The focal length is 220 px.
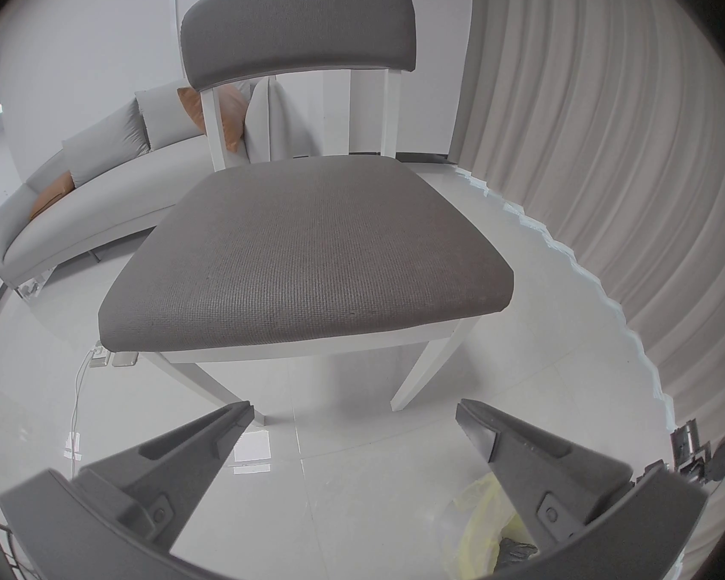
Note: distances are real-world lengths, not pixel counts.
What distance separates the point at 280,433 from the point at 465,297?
1.642 ft

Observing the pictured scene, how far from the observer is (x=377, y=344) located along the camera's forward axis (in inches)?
8.43

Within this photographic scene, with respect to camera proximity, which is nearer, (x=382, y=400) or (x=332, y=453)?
(x=332, y=453)

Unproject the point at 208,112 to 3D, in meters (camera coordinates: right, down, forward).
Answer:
(-0.273, -0.328, 0.280)

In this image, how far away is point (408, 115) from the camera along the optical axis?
4.803 feet

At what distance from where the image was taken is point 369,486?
37.2 cm

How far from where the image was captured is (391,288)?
0.491 ft

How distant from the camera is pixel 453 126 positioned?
159.5cm

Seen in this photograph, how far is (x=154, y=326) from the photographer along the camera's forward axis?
0.118 metres

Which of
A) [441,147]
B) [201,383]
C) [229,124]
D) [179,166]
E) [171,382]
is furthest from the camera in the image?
[441,147]

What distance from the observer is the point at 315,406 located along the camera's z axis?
48.4 centimetres

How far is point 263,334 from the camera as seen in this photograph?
0.132 m

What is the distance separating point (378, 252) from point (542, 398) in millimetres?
704

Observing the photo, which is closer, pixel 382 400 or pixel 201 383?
pixel 201 383

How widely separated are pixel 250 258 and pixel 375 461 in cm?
48.6

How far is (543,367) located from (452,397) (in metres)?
0.353

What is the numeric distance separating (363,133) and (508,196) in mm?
1154

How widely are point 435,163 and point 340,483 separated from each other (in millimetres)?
2265

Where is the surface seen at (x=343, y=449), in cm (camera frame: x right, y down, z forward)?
(-3.8, 35.3, 42.3)

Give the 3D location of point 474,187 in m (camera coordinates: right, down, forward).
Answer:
(0.867, -0.787, 1.532)

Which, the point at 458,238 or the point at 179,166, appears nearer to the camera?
the point at 458,238

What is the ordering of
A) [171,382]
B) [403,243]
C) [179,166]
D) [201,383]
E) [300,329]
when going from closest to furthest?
[300,329] → [403,243] → [201,383] → [171,382] → [179,166]

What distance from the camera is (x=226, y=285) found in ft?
0.469
